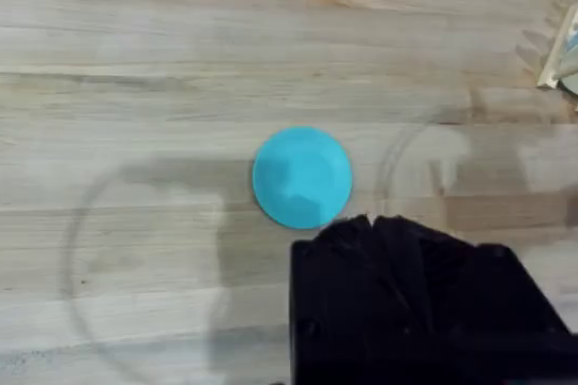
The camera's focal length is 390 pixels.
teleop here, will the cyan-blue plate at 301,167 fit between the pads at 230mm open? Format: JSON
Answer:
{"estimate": true}
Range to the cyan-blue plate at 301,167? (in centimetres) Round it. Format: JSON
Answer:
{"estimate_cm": 45}
